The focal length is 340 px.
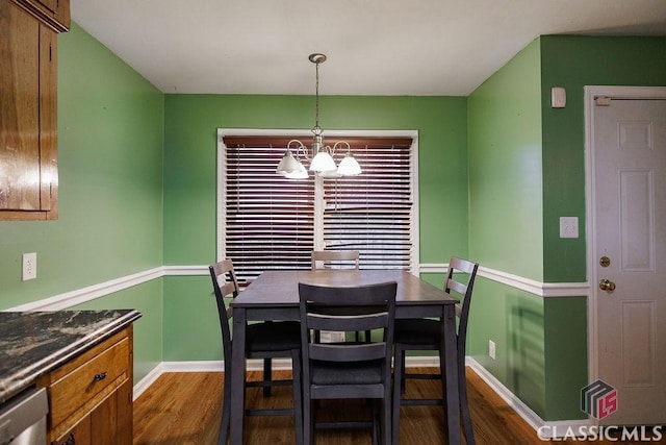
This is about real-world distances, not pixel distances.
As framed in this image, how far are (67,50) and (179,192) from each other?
133 centimetres

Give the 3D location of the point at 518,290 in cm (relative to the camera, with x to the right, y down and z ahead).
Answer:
(129, 47, 238)

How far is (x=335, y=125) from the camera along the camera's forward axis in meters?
3.13

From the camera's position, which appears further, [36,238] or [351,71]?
[351,71]

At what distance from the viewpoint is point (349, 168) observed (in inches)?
91.7

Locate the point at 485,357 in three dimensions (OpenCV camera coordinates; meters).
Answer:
(1.27, 1.13, 2.86)

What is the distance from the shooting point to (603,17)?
1.96 m

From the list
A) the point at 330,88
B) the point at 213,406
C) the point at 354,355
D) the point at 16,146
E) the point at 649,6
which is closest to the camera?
the point at 16,146

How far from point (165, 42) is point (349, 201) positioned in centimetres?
183

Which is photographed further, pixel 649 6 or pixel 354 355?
pixel 649 6

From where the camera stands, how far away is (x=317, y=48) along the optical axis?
231 centimetres

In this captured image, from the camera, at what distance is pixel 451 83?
2912mm

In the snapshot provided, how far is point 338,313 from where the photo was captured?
5.99 ft

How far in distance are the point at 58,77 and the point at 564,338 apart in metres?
3.29

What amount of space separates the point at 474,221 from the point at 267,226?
1.86m

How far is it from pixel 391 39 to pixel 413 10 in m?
0.30

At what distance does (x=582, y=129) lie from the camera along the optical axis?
2.14m

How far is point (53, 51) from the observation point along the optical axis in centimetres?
136

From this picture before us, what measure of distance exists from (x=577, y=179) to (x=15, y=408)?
8.94ft

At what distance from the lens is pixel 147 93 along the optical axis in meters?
2.81

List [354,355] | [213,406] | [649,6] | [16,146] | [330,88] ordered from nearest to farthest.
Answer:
[16,146] → [354,355] → [649,6] → [213,406] → [330,88]

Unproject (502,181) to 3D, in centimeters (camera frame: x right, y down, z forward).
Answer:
(128, -31, 259)

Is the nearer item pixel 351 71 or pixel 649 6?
pixel 649 6
